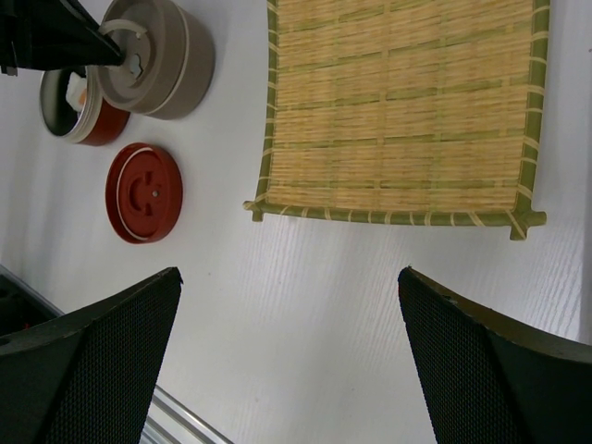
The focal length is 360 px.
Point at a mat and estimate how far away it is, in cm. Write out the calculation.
Pixel: (398, 111)
Edges: (266, 115), (541, 120)
Size in pixels = √((541 - 266)² + (120 - 115)²) = 275 px
Actual size ≈ 21.0 cm
Depth = focal length × actual size / size in pixels = 360 × 21.0 / 275 = 27.5 cm
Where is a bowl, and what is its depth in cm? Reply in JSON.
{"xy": [67, 111], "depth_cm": 45.5}
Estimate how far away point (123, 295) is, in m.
0.11
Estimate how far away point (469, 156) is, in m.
0.25
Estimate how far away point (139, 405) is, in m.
0.11
